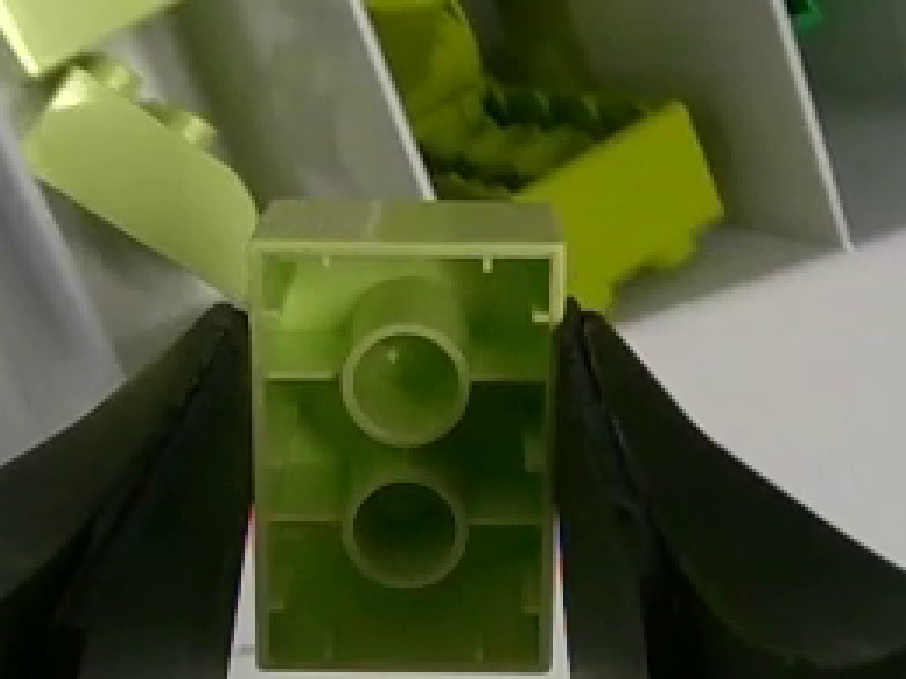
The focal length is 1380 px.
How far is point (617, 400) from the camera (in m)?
0.114
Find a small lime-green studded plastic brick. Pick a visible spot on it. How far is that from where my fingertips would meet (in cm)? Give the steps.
Where the fingertips would meet: at (408, 342), depth ≈ 14.9 cm
Small lime-green studded plastic brick: at (407, 316), depth ≈ 13.3 cm
Ahead = object depth − fingertip depth = 13.3 − 14.9 = -1.6 cm
Right of the fingertips ≈ 0.1 cm
Down from the fingertips ≈ -0.4 cm
Distance = √(ahead² + right² + down²) = √((-1.6)² + 0.1² + (-0.4)²) = 1.7 cm
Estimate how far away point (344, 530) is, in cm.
13.8
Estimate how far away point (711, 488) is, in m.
0.095
